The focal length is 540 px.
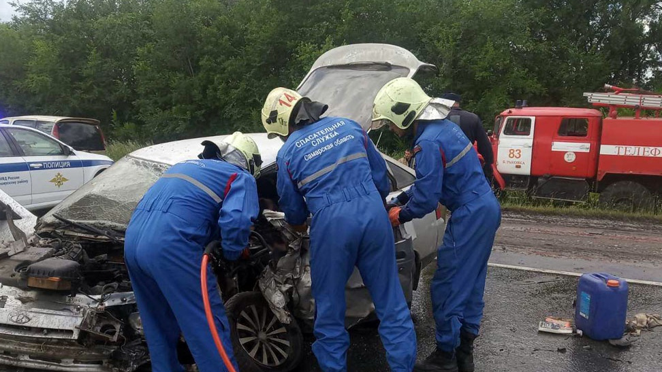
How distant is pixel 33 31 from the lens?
26.0 meters

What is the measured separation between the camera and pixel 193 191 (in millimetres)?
3061

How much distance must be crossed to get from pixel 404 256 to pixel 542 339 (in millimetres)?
1526

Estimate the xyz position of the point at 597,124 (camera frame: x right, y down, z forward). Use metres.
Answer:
(5.46, -1.27, 11.28)

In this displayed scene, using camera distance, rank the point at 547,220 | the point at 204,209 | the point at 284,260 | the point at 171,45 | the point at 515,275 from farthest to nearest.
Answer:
the point at 171,45
the point at 547,220
the point at 515,275
the point at 284,260
the point at 204,209

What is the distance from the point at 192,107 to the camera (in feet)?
63.7

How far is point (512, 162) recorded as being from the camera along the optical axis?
11930 mm

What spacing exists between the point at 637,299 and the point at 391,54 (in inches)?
134

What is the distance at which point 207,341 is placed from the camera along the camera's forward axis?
3009 mm

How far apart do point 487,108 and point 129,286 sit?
566 inches

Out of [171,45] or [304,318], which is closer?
[304,318]

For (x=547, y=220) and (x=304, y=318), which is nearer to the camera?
(x=304, y=318)

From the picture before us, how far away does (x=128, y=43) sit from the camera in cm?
2187

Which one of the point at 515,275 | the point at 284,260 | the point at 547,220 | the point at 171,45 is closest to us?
the point at 284,260

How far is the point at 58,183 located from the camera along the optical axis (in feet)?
27.1

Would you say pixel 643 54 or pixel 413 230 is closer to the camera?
pixel 413 230

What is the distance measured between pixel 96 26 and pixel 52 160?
1643 cm

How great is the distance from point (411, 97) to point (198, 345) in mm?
2121

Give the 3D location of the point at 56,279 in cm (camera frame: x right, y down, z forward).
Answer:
(-159, 54, 302)

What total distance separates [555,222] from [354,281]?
7.46 meters

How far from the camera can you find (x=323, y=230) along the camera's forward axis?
3.15 meters

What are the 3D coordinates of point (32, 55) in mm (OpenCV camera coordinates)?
(-14350, -6284, 25130)

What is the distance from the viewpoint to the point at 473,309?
12.4ft
